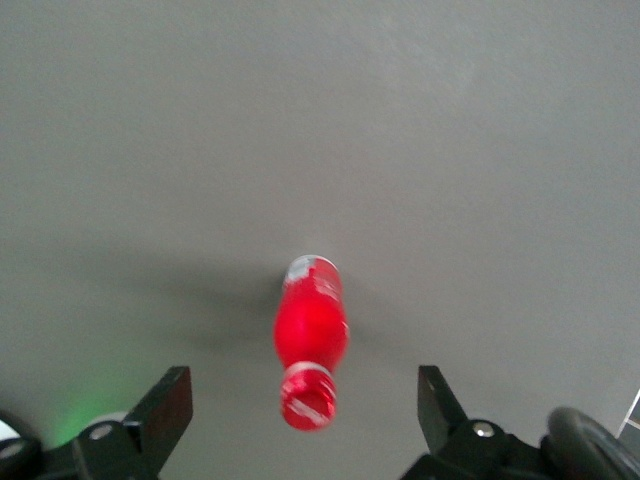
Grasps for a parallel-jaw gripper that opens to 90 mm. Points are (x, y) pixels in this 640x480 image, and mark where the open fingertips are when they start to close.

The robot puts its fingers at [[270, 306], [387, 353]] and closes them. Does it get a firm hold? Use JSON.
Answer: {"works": false, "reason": "slips"}

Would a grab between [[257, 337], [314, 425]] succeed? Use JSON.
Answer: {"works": true}

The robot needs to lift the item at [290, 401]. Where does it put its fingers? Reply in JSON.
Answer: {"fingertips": [[246, 360], [367, 349]]}

